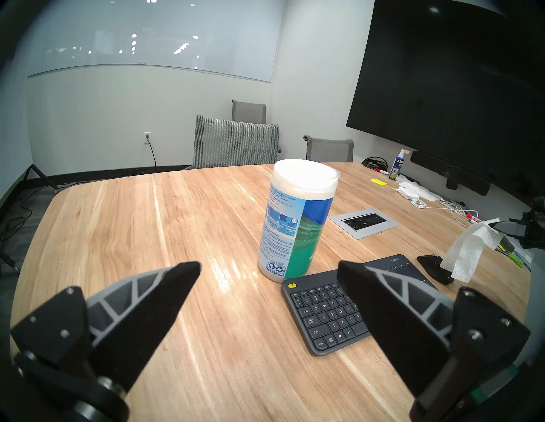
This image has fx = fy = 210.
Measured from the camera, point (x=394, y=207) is 82 cm away.
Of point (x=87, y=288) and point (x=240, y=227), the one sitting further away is point (x=240, y=227).
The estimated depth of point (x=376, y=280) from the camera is 8 cm.
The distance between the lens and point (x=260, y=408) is 21 cm.
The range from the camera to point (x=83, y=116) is 170 cm.
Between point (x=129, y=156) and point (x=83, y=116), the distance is 64 cm.
